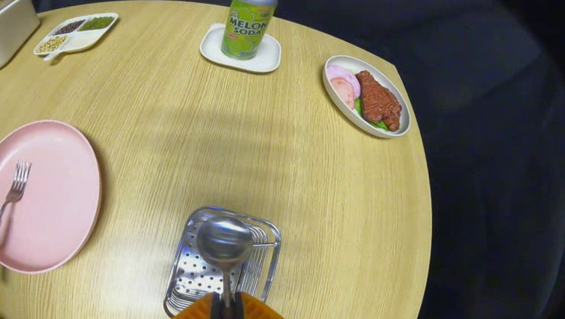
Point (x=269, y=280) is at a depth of 246mm.
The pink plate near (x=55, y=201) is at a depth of 190mm.
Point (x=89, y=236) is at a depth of 195mm.
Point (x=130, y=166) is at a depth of 252mm.
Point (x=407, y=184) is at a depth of 405mm.
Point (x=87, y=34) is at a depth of 293mm.
